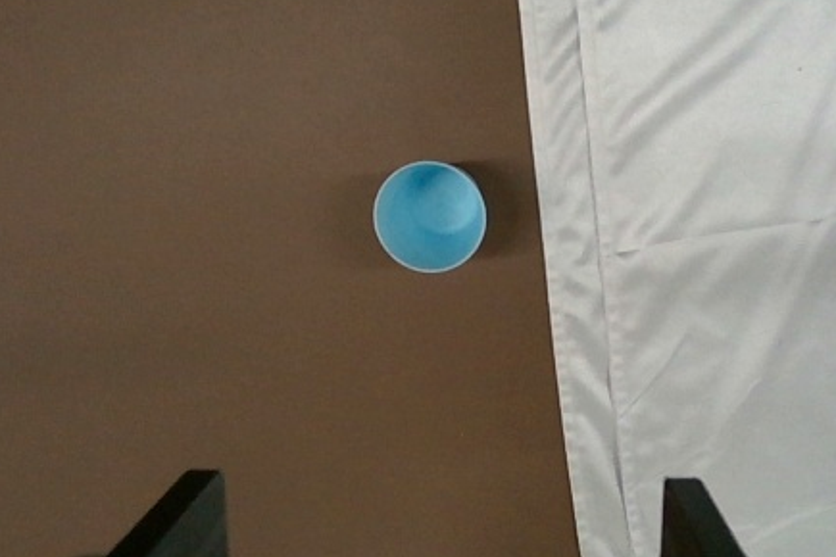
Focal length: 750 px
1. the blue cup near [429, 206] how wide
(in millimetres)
Maybe 84 millimetres.
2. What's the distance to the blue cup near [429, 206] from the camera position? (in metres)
Estimated at 0.58 metres.
